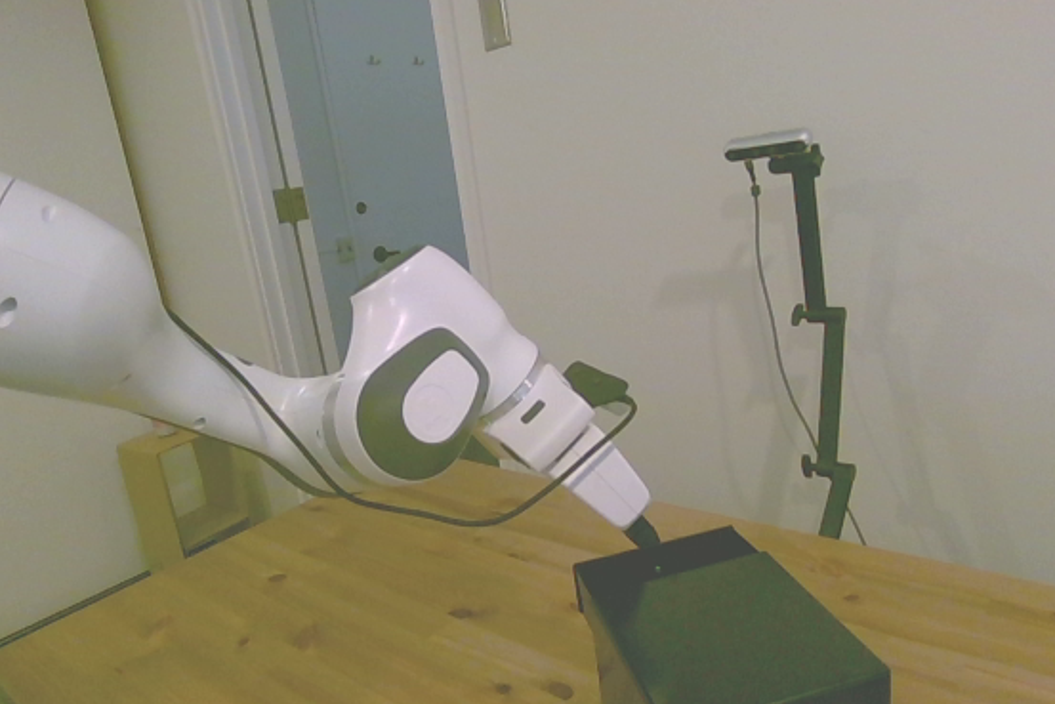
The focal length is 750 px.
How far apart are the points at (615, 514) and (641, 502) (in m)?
0.02
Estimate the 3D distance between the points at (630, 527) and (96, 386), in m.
0.43
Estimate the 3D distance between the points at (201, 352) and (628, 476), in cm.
31.9
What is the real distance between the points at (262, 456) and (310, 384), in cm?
6.5
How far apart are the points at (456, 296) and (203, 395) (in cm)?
19.1
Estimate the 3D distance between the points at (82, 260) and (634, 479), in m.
0.38
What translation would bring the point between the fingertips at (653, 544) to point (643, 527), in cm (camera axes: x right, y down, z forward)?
-1.2, -2.0, -2.1
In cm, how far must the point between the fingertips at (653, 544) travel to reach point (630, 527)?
4.3
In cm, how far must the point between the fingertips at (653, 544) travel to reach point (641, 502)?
14.8
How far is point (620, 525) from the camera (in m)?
0.56
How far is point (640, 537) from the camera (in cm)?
66.7
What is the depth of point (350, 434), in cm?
49.4
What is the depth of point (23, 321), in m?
0.37
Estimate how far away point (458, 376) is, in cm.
51.7
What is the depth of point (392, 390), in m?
0.49
